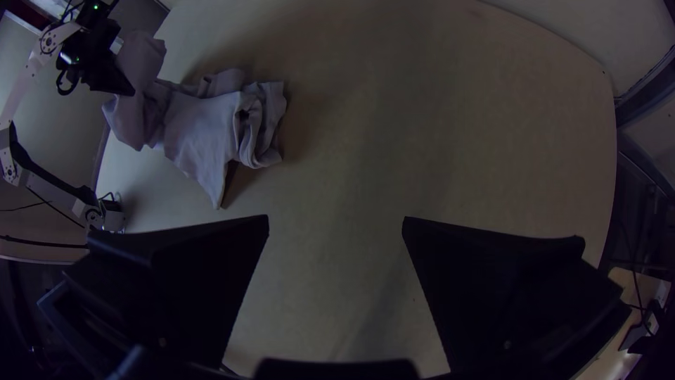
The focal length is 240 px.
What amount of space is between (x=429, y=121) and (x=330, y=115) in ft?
0.417

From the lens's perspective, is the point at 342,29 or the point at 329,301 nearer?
the point at 329,301

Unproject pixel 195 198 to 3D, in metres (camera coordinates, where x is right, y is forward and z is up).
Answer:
(-0.234, 0.350, -0.063)

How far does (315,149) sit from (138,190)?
0.439 meters

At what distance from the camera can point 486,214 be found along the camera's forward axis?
9.41 inches

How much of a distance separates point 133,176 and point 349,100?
52.3 cm

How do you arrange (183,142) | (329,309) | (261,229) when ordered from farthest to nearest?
(183,142)
(329,309)
(261,229)

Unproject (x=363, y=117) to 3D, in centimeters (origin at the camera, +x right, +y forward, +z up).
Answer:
(3.5, 30.0, 5.5)

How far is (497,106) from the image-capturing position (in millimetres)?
257

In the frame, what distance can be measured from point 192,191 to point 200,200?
2.5cm

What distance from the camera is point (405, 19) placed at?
1.034ft

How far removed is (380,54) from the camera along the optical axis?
0.313 m

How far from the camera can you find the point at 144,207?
39.0 cm

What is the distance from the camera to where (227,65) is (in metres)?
0.388

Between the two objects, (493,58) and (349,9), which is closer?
(493,58)

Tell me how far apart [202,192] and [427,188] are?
1.096ft

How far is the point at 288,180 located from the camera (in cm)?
31.0

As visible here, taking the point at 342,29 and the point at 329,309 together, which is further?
the point at 342,29

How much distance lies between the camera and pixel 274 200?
12.20 inches

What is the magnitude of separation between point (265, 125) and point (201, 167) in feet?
0.465

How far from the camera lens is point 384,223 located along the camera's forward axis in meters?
0.269

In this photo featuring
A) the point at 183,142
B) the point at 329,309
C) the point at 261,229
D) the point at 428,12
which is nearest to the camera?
the point at 261,229

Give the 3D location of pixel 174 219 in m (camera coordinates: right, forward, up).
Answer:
(-0.293, 0.356, -0.106)
